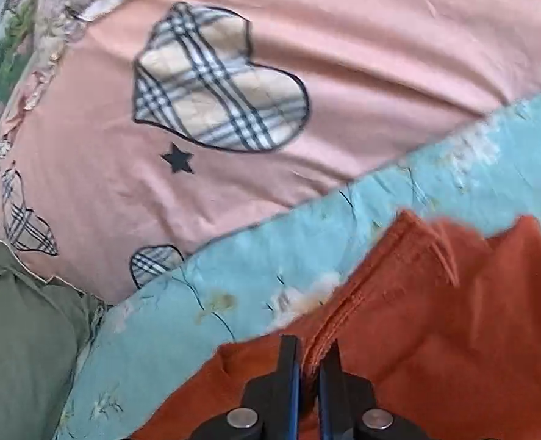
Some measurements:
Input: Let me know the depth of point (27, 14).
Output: 58.5 cm
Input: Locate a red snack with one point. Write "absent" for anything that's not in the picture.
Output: absent
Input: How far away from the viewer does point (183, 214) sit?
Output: 50.5 cm
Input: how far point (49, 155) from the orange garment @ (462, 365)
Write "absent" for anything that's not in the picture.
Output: 58.4 cm
